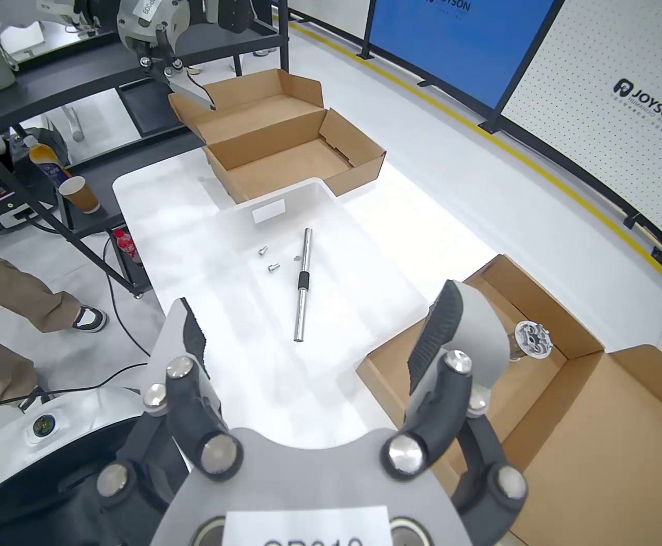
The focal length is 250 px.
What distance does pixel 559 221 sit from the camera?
1.286 metres

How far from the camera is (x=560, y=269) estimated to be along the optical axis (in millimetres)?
1132

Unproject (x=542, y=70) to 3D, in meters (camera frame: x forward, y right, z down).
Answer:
(1.187, 1.195, -1.125)

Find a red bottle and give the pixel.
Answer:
(126, 248)

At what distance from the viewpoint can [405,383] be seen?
1.205 ft

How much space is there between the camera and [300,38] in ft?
7.760

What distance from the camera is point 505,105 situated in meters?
1.412

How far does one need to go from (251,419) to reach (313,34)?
3.313 m

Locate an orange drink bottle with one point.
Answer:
(45,159)

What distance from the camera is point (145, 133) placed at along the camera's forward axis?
1040mm

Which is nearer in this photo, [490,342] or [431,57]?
[490,342]

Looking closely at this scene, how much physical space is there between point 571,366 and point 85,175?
1362mm

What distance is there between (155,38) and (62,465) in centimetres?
81.4

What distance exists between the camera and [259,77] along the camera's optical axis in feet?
2.128

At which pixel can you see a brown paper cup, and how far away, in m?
(80, 193), 0.679 m

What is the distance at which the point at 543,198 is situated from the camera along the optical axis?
1362mm

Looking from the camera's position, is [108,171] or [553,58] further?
[553,58]

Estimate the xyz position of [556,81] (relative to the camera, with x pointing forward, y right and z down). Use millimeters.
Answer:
(1166, 1253, -1049)

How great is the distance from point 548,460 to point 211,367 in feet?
1.451

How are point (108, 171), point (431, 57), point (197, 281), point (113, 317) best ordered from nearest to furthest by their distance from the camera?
point (197, 281) < point (108, 171) < point (113, 317) < point (431, 57)

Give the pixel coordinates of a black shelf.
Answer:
(99,220)
